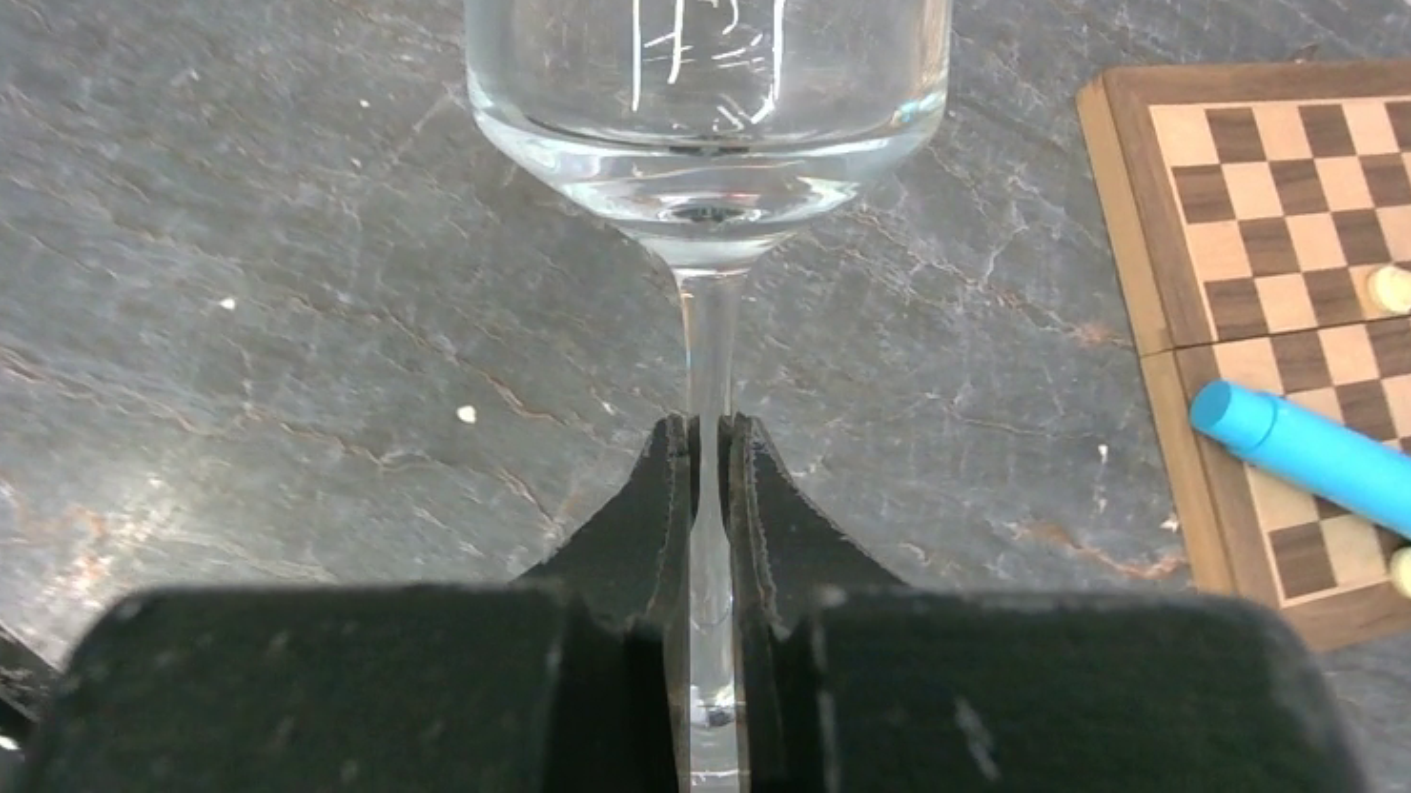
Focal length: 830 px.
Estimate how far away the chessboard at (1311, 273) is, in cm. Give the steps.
Physical span ≈ 29.8 cm
Endpoints: (1305, 64), (1322, 647)
Apparent span = √((1322 - 1305)² + (647 - 64)²) = 583 px
Distance from the camera = focal length × physical span / apparent span = 830 × 29.8 / 583 = 42.4 cm
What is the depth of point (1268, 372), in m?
0.388
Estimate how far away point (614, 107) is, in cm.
10.0
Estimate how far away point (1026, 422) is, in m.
0.380
